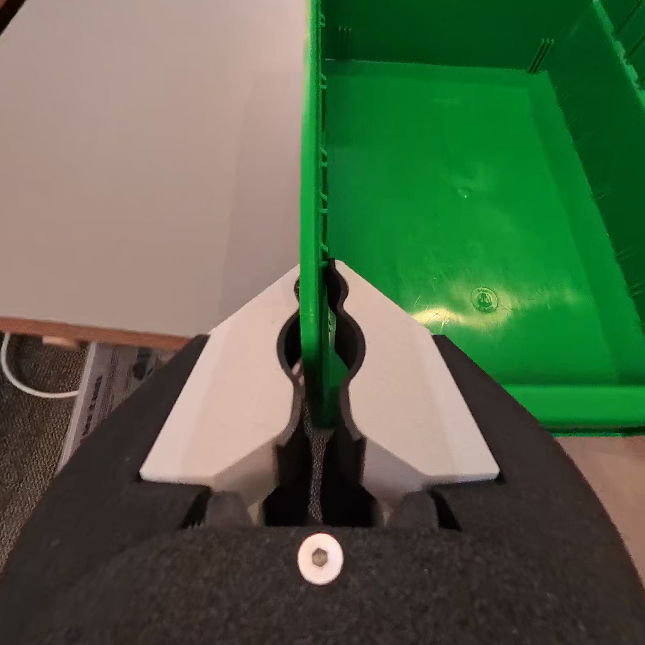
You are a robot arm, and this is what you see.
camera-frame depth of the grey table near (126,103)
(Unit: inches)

10.0 inches.

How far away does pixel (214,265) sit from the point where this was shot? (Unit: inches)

8.4 inches.

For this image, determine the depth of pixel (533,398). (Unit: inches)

It's 5.4 inches away.

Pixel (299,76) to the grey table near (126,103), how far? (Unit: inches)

About 5.0 inches.

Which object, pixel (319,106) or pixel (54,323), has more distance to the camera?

Pixel (54,323).

